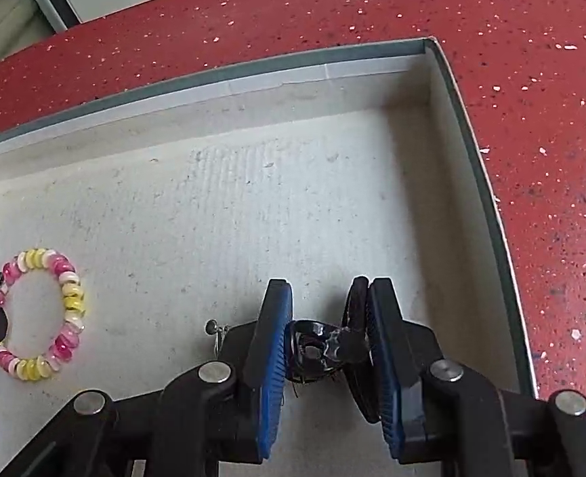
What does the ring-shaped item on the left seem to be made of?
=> Small beads
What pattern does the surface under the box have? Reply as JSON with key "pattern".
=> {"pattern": "speckled"}
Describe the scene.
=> A black gripper with blue on one finger holds a shiny dark object inside a shallow, pale box with a grey rim. A pink, yellow and white beaded ring lies at the left, and a small silvery item is near the gripper. The box sits on a red speckled surface.
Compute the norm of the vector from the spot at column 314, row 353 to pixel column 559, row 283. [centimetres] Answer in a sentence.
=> As the crow flies, the spot at column 314, row 353 to pixel column 559, row 283 is 8.8 centimetres.
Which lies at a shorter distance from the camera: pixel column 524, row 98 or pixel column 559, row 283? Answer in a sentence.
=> Between pixel column 524, row 98 and pixel column 559, row 283, the one closer to the camera is pixel column 559, row 283.
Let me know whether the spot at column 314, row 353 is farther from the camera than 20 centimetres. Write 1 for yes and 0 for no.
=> 0
